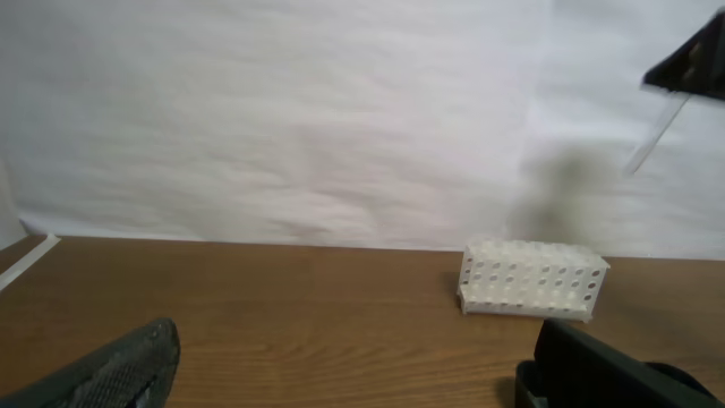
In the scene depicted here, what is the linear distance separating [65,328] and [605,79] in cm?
84.6

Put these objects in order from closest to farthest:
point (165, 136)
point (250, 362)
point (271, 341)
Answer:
point (250, 362), point (271, 341), point (165, 136)

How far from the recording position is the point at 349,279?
0.584 m

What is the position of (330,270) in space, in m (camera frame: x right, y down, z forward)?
(-0.042, 0.108, 0.607)

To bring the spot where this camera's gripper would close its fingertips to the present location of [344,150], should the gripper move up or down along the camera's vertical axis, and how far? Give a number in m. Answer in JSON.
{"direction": "up", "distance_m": 0.128}

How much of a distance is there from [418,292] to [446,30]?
399mm

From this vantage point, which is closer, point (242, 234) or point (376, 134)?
point (376, 134)

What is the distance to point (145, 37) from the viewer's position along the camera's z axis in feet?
1.790

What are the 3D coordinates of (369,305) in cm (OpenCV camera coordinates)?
(2.0, 14.4, 52.5)

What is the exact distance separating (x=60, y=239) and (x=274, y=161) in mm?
421

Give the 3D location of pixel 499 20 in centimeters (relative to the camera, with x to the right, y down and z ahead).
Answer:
(21.4, -27.5, 54.5)

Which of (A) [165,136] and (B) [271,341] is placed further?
(A) [165,136]

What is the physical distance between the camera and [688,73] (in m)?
0.333

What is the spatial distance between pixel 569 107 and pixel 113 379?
68.6 centimetres

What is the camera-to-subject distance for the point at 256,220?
2.187ft

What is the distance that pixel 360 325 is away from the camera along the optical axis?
18.93 inches

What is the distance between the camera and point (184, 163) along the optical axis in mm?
623

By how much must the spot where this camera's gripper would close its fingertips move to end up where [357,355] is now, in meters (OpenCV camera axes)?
(0.002, 0.142, 0.335)

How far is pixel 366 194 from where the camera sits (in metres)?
0.649

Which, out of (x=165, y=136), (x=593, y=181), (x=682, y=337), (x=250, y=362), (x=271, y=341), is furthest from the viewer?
(x=593, y=181)

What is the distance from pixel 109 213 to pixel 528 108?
0.752m

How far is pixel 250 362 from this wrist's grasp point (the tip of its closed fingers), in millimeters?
366

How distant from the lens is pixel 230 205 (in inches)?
25.78

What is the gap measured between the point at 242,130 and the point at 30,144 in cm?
36.0

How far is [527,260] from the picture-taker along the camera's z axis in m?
0.492

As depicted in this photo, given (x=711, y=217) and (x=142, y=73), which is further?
(x=711, y=217)

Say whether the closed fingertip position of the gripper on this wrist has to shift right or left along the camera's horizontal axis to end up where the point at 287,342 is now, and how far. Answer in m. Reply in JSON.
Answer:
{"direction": "left", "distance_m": 0.084}
